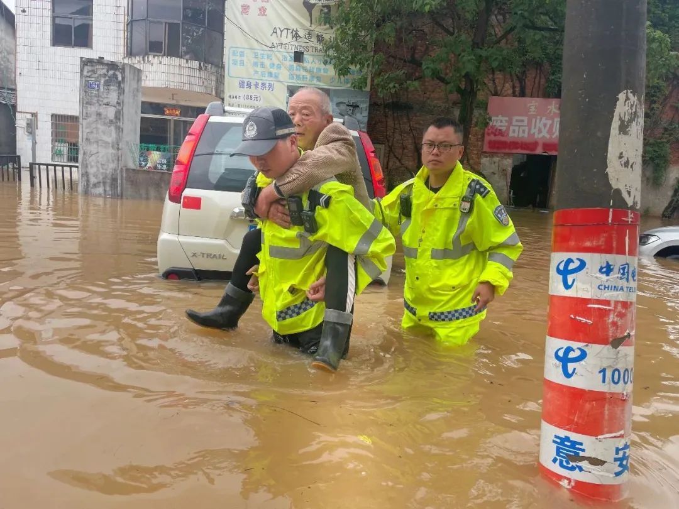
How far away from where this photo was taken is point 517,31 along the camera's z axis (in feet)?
45.6

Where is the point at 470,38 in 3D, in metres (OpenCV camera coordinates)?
(3.48, -5.74, 15.00)

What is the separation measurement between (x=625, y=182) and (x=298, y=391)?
64.7 inches

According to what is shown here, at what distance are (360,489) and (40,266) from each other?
446 cm

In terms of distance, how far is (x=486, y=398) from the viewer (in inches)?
109

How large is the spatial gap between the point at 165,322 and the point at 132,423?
1.49m

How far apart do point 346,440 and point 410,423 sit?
1.13 feet

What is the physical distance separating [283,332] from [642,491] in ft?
6.25

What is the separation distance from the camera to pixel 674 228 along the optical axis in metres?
9.61

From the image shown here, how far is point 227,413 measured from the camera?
2355mm

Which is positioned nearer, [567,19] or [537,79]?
[567,19]

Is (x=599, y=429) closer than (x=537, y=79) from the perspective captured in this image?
Yes

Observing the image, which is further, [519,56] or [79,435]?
[519,56]

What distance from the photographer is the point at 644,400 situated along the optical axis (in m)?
2.92

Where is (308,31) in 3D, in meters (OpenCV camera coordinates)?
(-0.89, -6.35, 16.08)

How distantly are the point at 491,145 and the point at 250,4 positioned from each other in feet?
27.2

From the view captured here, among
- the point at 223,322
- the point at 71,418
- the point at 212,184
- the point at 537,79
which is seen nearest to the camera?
the point at 71,418

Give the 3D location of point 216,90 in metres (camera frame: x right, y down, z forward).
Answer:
(-4.36, -5.83, 20.03)

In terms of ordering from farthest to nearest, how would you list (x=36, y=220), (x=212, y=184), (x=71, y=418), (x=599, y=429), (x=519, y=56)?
(x=519, y=56) → (x=36, y=220) → (x=212, y=184) → (x=71, y=418) → (x=599, y=429)

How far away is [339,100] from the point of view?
16.5 m

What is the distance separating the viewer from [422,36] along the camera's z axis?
16.8m

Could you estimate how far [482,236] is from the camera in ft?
11.4

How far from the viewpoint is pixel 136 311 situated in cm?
387
